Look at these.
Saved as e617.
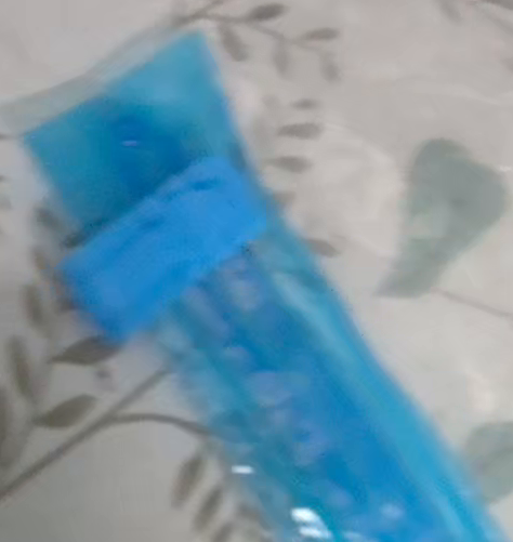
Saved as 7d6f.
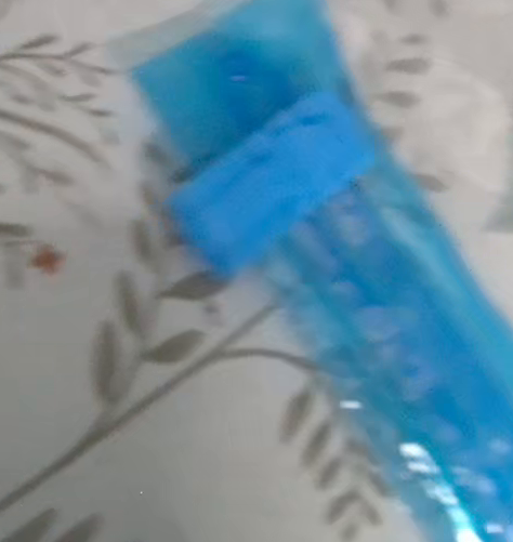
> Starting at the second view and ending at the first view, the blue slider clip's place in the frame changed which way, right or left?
left
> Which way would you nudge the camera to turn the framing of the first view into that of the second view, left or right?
left
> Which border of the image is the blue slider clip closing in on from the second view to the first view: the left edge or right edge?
left edge
